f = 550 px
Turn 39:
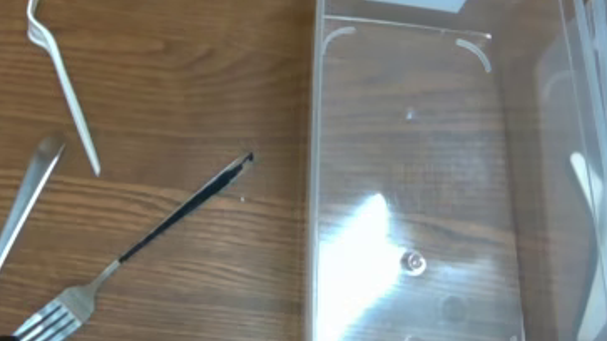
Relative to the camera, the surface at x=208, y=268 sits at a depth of 37.4 cm.
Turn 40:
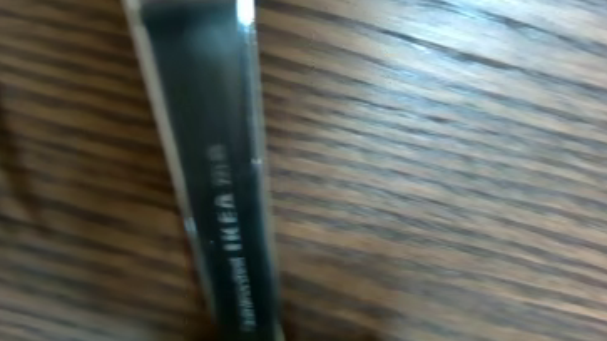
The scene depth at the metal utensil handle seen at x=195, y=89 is 8.1 cm.
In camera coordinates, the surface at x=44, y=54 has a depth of 8.1 cm.
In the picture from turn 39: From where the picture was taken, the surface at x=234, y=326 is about 36.3 cm away.
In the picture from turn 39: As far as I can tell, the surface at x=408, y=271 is 39.5 cm from the camera.
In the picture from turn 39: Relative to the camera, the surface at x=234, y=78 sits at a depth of 42.8 cm.
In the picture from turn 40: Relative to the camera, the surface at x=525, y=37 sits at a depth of 8.3 cm.
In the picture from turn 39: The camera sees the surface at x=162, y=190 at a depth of 38.8 cm.
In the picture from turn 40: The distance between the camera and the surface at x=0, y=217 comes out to 8.7 cm.
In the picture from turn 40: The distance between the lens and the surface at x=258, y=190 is 8.6 cm.
